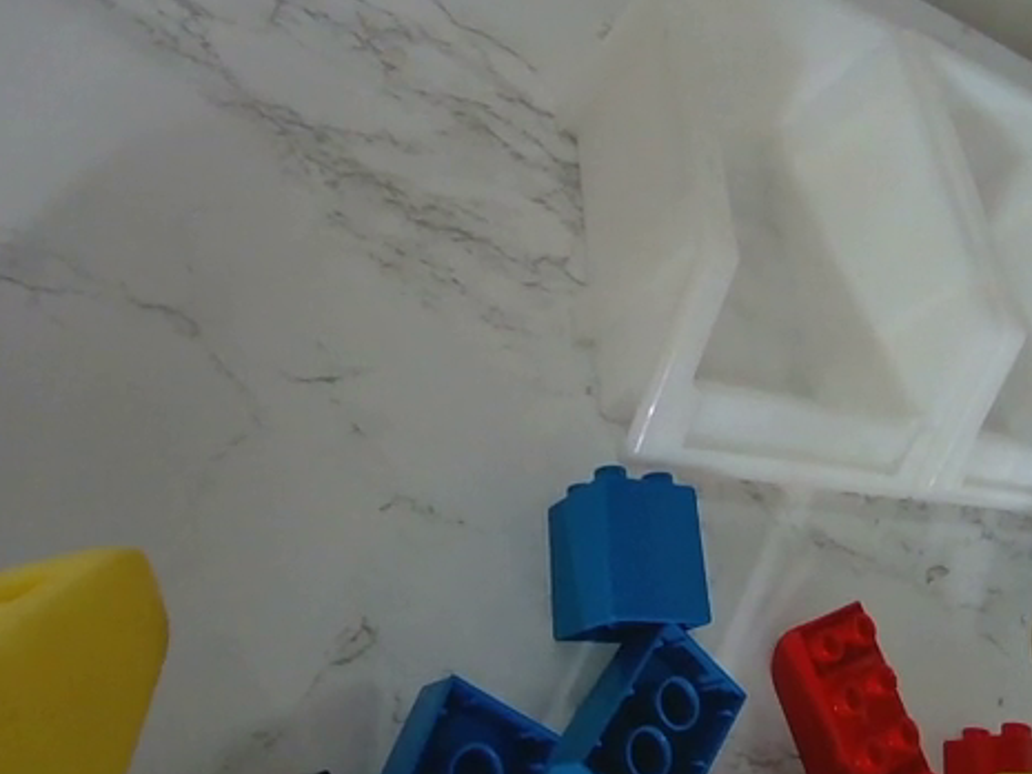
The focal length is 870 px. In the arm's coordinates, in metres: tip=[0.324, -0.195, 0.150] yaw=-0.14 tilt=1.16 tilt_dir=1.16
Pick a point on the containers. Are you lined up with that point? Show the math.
Containers: at (793, 444)
Where the gripper would land, going straight down: (279, 736)
Gap right in the image ≈ 0.129 m
Gap up in the image ≈ 0.089 m
Image right, in the arm's axes = (cos(yaw), sin(yaw)) = (cos(-0.14), sin(-0.14)) = (0.990, -0.140)
Image up, in the arm's axes = (-sin(yaw), cos(yaw)) = (0.140, 0.990)
Move = gap right * image right + gap up * image up = 0.129 * (0.990, -0.140) + 0.089 * (0.140, 0.990) = (0.140, 0.070) m
Goal = tip + move = (0.324, -0.195) + (0.140, 0.070) = (0.464, -0.125) m
Distance to move = sqrt(0.140^2 + 0.070^2) = 0.157 m
Lined up (within 0.02 m)? 0.157 >= 0.02, so no
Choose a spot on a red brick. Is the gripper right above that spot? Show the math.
Red brick: at (857, 715)
Where the gripper would land, going straight down: (279, 736)
Gap right in the image ≈ 0.159 m
Gap up in the image ≈ 0.015 m
Image right, in the arm's axes = (cos(yaw), sin(yaw)) = (cos(-0.14), sin(-0.14)) = (0.990, -0.140)
Image up, in the arm's axes = (-sin(yaw), cos(yaw)) = (0.140, 0.990)
Move = gap right * image right + gap up * image up = 0.159 * (0.990, -0.140) + 0.015 * (0.140, 0.990) = (0.160, -0.007) m
Goal = tip + move = (0.324, -0.195) + (0.160, -0.007) = (0.484, -0.202) m
Distance to move = sqrt(0.160^2 + (-0.007)^2) = 0.160 m
Lined up (within 0.02 m)? 0.160 >= 0.02, so no
